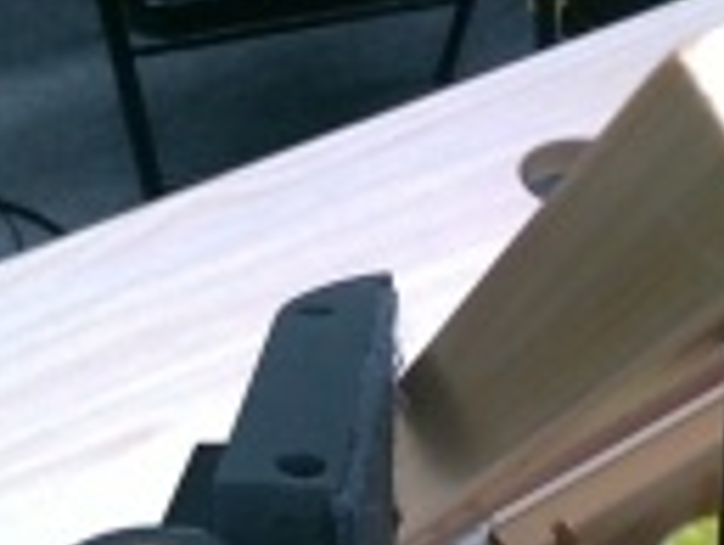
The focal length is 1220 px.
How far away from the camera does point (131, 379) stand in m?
0.434

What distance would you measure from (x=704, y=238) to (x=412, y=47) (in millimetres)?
1820

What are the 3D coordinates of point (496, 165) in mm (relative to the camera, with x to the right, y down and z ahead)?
(58, -45, 517)

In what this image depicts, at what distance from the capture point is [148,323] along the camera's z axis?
1.493 feet

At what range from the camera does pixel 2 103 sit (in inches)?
70.04

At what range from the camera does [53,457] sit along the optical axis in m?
0.409

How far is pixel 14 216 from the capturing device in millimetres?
1575

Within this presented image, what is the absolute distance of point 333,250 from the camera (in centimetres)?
48.0

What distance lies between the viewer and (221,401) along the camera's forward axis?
42.3 centimetres

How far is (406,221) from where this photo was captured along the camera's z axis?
49.2 cm

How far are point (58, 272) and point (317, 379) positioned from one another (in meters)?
0.407

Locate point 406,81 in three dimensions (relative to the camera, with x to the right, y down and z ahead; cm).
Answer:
(7.0, -27.6, 179.2)

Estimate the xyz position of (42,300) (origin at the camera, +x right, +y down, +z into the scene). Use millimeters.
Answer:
(-119, 11, 470)

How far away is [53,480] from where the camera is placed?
0.400 m
